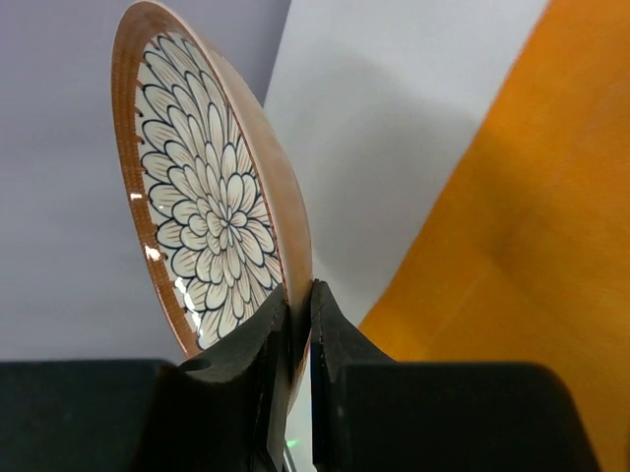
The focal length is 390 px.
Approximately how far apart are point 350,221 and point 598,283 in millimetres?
158

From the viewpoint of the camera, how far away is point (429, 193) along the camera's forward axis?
21.1cm

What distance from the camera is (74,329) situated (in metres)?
0.590

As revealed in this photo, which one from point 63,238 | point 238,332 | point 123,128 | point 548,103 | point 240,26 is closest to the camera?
point 238,332

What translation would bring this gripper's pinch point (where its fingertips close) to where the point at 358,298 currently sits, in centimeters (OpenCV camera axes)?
(3.4, 2.2, 11.8)

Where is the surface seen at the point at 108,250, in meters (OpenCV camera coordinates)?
(-0.279, 0.015, 0.518)

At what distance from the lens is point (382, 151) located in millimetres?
245

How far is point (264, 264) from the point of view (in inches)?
7.74

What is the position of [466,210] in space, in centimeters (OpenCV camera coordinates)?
(7.4, -1.4, 19.1)

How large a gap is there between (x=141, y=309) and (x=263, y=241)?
1.648ft

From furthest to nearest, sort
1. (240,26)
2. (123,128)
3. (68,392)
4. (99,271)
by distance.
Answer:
1. (99,271)
2. (240,26)
3. (123,128)
4. (68,392)

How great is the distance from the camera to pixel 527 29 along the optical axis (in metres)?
0.163

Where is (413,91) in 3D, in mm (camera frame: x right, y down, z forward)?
(55, -84, 221)

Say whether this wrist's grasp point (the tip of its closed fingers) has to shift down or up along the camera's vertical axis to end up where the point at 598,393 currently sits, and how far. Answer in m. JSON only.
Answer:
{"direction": "down", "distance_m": 0.038}

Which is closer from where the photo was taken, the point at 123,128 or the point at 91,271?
the point at 123,128

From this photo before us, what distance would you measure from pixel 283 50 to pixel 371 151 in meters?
0.180

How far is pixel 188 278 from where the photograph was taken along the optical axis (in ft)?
0.759

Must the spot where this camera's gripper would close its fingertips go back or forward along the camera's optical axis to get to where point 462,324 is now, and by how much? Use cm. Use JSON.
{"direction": "forward", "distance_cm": 4.5}

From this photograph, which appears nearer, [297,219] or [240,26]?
[297,219]

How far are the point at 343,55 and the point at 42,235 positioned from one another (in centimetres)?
41.8

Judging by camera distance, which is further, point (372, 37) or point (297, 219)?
point (372, 37)

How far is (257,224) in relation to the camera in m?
0.191

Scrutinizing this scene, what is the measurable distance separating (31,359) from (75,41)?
1.629ft

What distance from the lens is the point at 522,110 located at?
16.5cm

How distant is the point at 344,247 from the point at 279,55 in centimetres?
21.5

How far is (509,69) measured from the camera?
0.170 metres

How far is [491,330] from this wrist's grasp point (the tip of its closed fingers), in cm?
9.5
